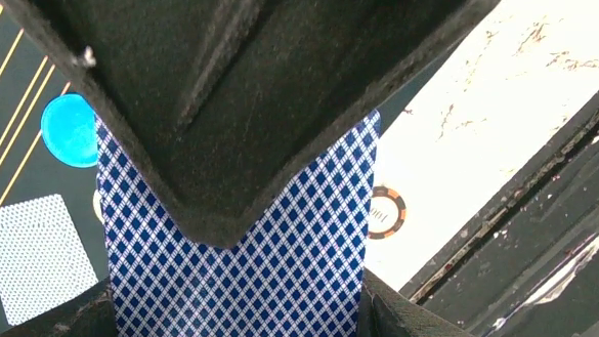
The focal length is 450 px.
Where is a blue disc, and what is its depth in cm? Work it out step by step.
Pixel: (68, 116)
Edges: (66, 95), (70, 165)
Size in pixels = sqrt((70 - 66)^2 + (165 - 95)^2) = 70 px
Real size ≈ 4.7 cm
Depth = focal length * real size / size in pixels = 450 * 4.7 / 70 = 30.2 cm
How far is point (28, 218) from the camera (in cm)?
32.8
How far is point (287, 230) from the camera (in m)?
0.105
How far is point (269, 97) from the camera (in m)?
0.074
